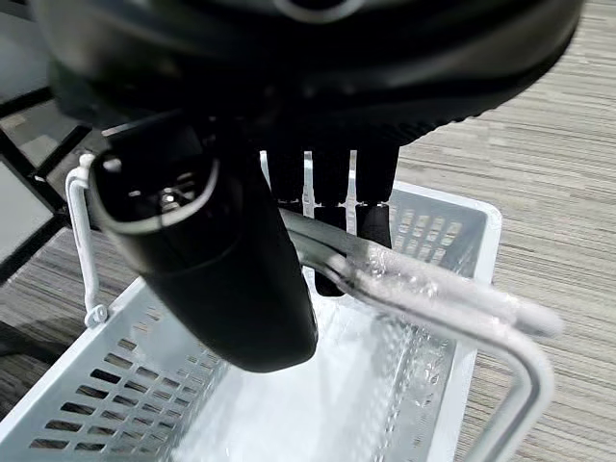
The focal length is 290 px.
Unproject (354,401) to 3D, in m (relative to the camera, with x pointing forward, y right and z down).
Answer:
(0.327, 0.053, 0.184)

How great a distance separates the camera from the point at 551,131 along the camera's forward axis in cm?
110.2

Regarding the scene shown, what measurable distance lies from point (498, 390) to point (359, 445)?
0.416 m

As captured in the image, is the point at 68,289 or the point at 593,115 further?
the point at 593,115

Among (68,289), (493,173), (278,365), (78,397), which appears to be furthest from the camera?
(493,173)

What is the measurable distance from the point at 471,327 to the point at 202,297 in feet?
0.242

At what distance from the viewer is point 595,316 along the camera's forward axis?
643 mm

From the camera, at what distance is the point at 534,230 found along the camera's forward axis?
0.812 m

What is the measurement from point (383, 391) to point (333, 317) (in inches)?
4.10

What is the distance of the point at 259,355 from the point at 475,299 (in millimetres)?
63

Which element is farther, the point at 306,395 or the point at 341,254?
the point at 306,395

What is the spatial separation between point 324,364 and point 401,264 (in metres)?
0.304

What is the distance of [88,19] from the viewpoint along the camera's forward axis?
4.1 cm

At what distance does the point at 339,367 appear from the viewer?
1.149ft

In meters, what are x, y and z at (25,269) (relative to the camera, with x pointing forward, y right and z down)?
(0.845, -0.827, 0.091)

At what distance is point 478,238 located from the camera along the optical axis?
0.266 metres

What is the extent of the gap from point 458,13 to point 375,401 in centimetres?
35.5

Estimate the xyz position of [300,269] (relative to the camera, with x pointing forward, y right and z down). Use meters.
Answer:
(0.075, -0.002, 0.008)

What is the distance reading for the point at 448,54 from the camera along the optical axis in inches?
1.80

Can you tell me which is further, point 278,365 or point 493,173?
point 493,173

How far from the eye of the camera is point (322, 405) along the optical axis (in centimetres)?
32.9

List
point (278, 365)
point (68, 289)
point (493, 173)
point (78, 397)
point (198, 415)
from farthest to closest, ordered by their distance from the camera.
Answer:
point (493, 173) → point (68, 289) → point (198, 415) → point (78, 397) → point (278, 365)

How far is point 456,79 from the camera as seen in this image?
5.0cm
